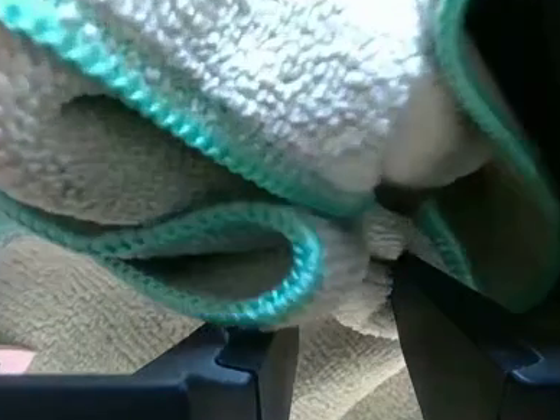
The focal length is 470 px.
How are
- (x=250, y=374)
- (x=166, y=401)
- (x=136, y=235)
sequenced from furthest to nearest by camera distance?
(x=136, y=235), (x=250, y=374), (x=166, y=401)

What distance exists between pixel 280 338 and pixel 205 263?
1.9 centimetres

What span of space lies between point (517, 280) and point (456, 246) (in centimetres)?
1.4

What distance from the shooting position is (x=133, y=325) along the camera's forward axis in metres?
0.13

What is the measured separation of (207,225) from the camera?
0.253ft

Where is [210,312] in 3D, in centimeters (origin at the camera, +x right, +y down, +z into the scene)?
(-1.1, 1.6, 7.7)

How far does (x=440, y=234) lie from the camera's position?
0.10m

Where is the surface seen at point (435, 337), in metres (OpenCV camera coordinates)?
(0.027, 0.022, 0.080)

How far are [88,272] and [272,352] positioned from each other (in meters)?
0.08

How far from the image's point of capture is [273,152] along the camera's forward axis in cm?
6.9

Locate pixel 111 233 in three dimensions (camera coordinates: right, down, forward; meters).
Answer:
(-0.028, 0.004, 0.080)

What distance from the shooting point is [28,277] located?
0.13 metres

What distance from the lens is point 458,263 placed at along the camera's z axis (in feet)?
0.32

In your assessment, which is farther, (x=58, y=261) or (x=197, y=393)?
(x=58, y=261)

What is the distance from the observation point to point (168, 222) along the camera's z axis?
7.9 centimetres

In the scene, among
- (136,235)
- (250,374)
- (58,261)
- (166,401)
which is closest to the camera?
(166,401)

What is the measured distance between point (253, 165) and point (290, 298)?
0.069ft

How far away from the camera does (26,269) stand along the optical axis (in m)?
0.13

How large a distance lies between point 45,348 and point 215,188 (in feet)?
0.27

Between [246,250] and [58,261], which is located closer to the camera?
[246,250]

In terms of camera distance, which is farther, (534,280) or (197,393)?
(534,280)

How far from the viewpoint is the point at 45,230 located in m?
0.08
